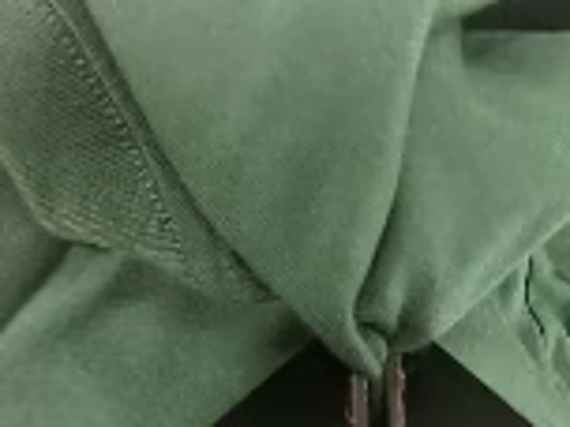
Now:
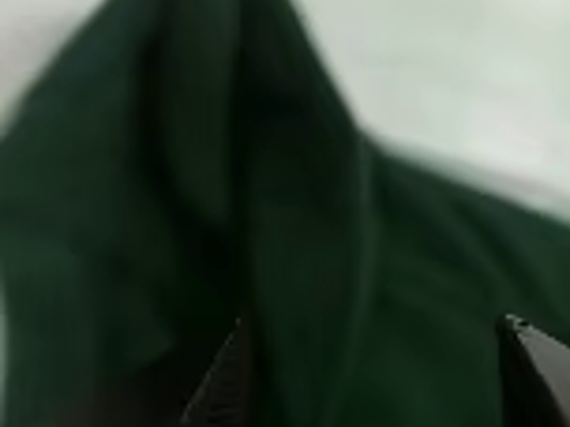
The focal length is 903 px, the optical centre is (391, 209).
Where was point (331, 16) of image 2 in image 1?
out of view
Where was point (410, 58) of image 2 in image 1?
out of view
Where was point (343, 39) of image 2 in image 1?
out of view
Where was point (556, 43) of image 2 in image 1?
out of view
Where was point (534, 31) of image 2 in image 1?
out of view
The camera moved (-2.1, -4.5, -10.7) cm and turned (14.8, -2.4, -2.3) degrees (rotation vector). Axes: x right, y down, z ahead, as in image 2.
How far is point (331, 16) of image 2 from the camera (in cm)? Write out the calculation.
Match in image 1: out of view, so can't triangulate
Depth: about 28.9 cm
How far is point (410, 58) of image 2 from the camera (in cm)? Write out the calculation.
Match in image 1: out of view, so can't triangulate
Depth: about 30.6 cm
